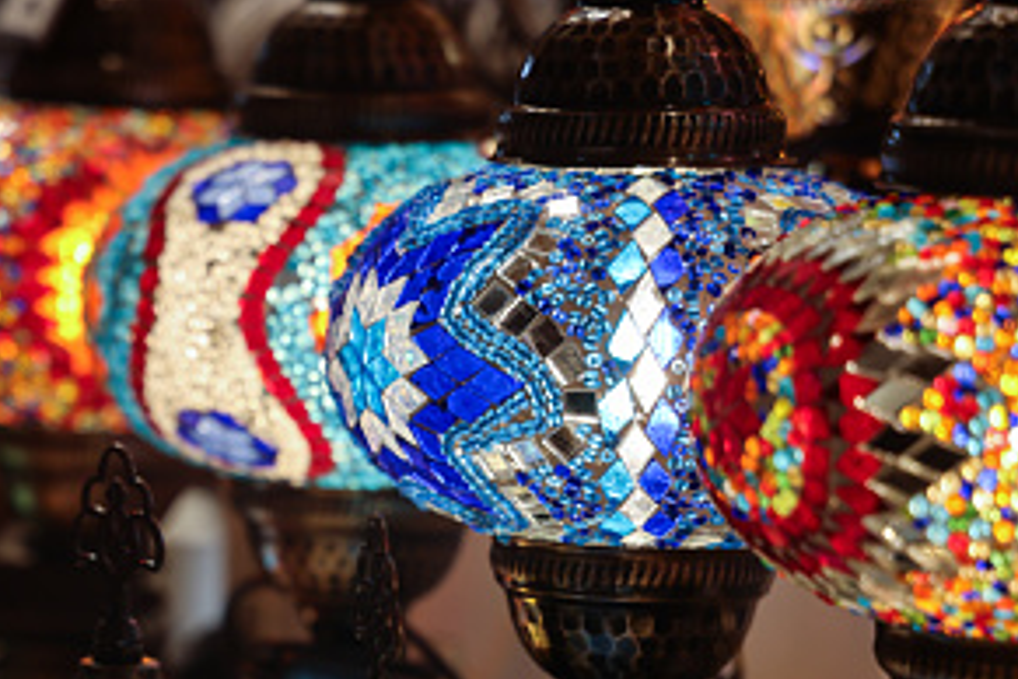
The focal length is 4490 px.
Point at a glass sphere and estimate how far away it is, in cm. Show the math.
Location: (554, 341)
Opposite edges: (372, 453), (820, 180)
Size in the image = sqrt((820 - 372)**2 + (453 - 180)**2) = 525 px
Physical size ~ 15.2 cm
Distance from the camera = focal length * physical size / size in the image = 4490 * 15.2 / 525 = 130.0 cm
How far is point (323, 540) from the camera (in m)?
1.626
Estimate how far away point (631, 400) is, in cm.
128.8
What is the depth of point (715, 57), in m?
1.335
